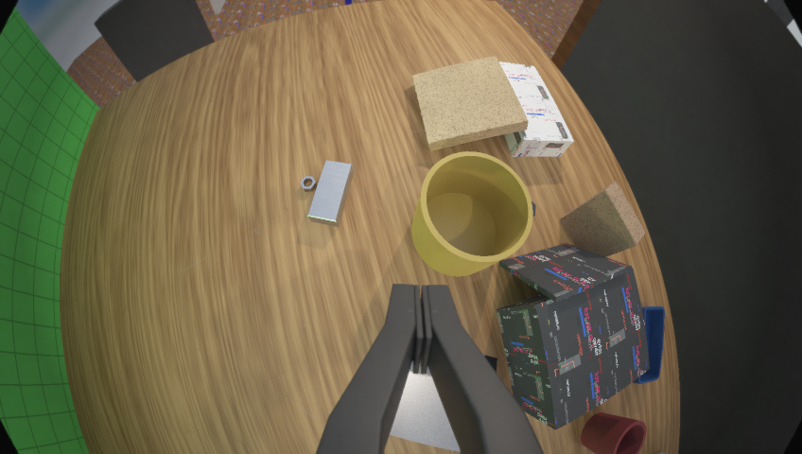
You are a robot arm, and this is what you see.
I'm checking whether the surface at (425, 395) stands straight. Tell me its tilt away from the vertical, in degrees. 57
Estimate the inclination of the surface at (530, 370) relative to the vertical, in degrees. 0
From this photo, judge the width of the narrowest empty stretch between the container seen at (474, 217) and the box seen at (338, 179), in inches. 2.4
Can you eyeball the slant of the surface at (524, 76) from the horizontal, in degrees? 0
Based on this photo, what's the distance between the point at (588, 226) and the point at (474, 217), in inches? 4.4
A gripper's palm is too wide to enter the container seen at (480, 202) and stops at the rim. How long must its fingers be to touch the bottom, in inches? 2.5
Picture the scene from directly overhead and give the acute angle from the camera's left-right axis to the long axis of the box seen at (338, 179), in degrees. 80
